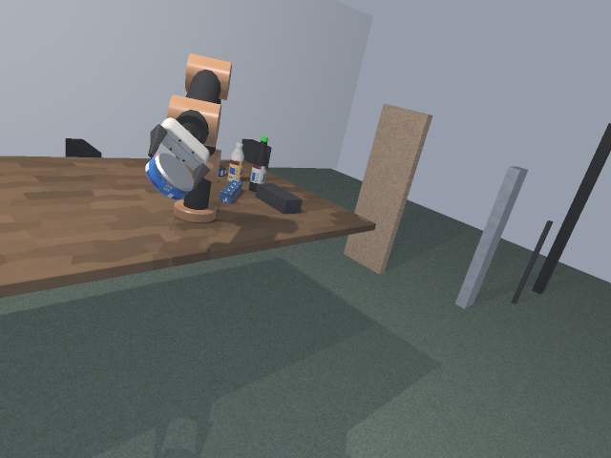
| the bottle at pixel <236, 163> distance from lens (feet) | 5.8 |
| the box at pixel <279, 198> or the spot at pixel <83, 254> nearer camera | spot at pixel <83, 254> |
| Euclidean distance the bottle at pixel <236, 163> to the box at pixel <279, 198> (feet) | 1.1 |
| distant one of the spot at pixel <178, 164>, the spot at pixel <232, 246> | spot at pixel <232, 246> |
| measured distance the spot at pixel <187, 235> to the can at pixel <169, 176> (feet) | 1.7 |
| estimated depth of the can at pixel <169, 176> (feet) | 2.3 |
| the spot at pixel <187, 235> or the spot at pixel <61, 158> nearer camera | spot at pixel <187, 235> |
